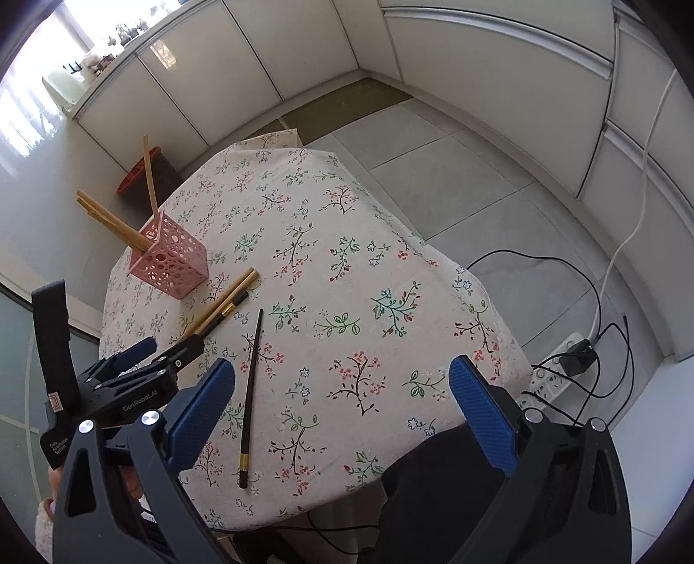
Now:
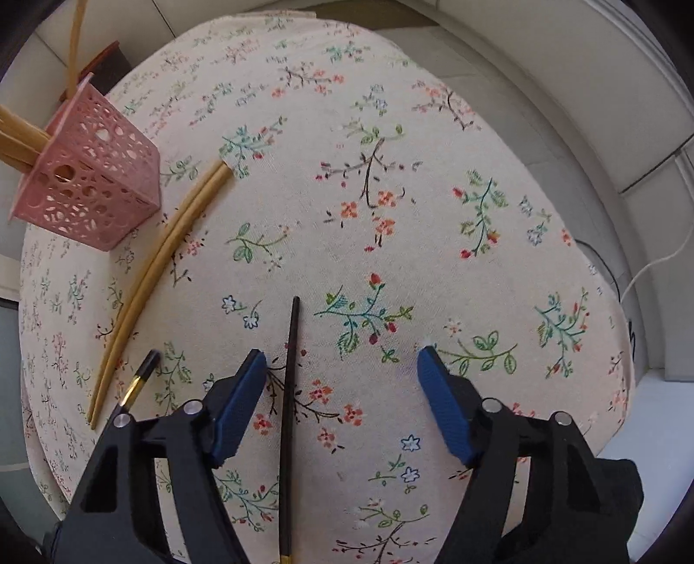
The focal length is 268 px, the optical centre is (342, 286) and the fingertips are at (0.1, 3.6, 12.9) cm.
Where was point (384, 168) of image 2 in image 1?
[301, 247]
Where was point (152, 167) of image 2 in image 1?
[202, 256]
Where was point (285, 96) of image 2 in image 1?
[263, 214]
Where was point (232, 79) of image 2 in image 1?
[239, 203]
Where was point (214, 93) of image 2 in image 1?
[231, 213]
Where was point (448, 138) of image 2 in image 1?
[335, 222]
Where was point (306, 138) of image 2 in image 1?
[271, 238]
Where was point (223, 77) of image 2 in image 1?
[235, 202]
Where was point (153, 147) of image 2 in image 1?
[202, 245]
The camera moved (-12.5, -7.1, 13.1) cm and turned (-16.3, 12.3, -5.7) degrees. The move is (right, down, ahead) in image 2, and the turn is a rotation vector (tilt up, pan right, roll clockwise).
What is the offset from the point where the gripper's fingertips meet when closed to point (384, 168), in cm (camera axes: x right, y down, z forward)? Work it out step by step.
In image 1: (301, 247)
Lens distortion: small
With the camera's turn undone = (301, 247) rotated by (16.3, -12.3, 5.7) degrees = (241, 150)
Parallax in x = 241 - 384 = -143 px
Pixels from centre = 241 - 342 = -101 px
Depth = (focal length * move right - pixels from centre * move ahead) / parallax = (268 * (-12.5) - (-101) * 13.1) / (-143) = (-3350 - (-1323.1)) / (-143) = -2026.9 / (-143) = 14.2 cm
Right of the camera ≈ 2.4 cm
Down from the camera ≈ -6.8 cm
Offset = (right, down, depth) - fingertips = (2.4, -6.8, 14.2) - (0.1, 3.6, 12.9) = (2.3, -10.4, 1.3) cm
Would closing now pinch that exact spot? no
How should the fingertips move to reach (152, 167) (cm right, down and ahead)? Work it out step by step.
In image 1: (202, 256)
Lens distortion: too large to triangulate
Estimated depth ≈ 14.5 cm
Right of the camera ≈ -14.0 cm
Down from the camera ≈ -8.7 cm
Offset = (right, down, depth) - fingertips = (-14.0, -8.7, 14.5) - (0.1, 3.6, 12.9) = (-14.1, -12.3, 1.6) cm
Would closing now pinch that exact spot? no
